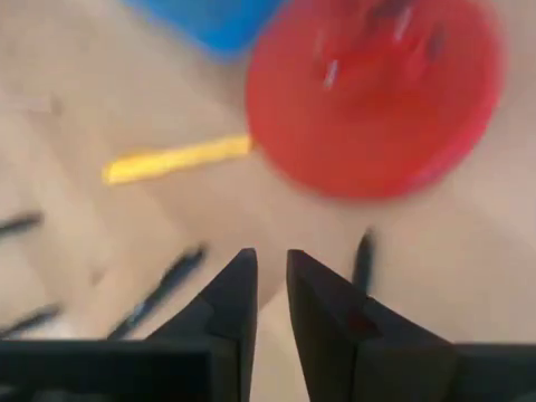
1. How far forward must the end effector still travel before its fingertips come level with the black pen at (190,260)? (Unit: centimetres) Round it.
14 centimetres
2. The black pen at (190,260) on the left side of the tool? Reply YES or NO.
YES
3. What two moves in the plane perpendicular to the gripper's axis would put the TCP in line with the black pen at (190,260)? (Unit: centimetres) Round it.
left: 5 centimetres and down: 8 centimetres
